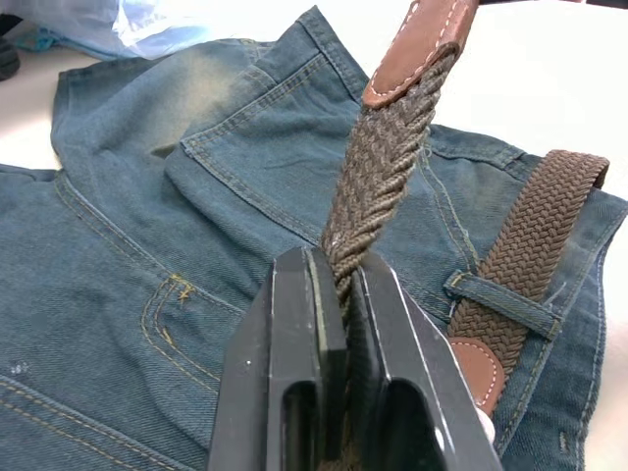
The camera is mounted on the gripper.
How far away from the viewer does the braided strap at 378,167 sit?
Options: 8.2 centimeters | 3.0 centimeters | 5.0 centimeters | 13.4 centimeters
8.2 centimeters
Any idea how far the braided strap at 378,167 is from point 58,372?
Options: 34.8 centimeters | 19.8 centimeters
19.8 centimeters
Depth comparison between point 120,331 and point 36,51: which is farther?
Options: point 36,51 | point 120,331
point 36,51
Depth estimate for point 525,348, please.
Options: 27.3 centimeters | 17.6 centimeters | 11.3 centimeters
17.6 centimeters
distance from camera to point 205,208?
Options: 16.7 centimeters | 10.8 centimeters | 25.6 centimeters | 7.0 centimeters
25.6 centimeters
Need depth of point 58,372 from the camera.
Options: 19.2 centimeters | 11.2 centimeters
19.2 centimeters
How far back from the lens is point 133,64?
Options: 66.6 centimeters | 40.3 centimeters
40.3 centimeters
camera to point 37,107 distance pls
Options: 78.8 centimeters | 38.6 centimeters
38.6 centimeters
